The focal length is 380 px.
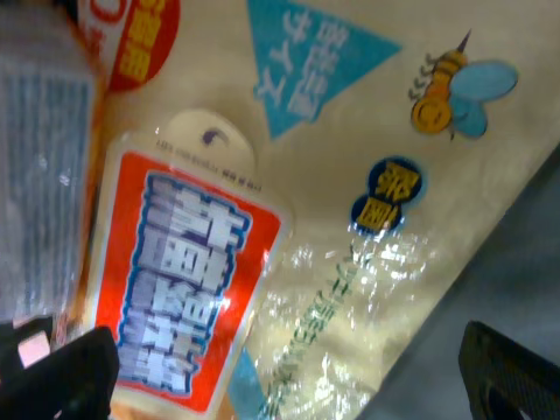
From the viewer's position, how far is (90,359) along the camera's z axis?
0.083m

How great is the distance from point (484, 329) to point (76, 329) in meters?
0.121

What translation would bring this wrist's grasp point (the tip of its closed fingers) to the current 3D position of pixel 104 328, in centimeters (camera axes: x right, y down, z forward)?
(-4.4, -0.6, -0.4)

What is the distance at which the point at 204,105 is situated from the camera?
95 millimetres

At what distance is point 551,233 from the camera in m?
0.092

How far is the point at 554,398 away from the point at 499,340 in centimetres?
1.8

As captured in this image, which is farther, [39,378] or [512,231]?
[512,231]

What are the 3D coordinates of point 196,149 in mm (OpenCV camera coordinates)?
(-21, -15, 97)

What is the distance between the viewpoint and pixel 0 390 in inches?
2.55

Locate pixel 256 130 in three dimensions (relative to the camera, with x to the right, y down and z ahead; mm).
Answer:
(-6, -20, 95)

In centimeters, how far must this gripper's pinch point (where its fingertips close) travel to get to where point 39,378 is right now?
5.3

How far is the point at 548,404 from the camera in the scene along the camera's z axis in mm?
62

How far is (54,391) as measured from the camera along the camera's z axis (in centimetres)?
7.1

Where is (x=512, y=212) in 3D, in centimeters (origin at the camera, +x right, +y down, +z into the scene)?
(6.0, 0.1, 9.5)

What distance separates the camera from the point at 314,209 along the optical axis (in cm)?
10.2

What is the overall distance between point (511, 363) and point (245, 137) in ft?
0.250

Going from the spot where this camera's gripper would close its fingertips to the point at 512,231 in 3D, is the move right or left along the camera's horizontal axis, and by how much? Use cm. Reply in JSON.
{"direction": "right", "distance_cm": 5.9}

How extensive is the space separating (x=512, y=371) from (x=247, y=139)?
76 millimetres

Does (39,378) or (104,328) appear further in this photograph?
(104,328)

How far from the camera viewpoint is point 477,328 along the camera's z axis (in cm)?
8.7

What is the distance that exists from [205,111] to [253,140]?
1.4 centimetres

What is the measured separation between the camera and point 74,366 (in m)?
0.077

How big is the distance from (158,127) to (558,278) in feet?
0.362
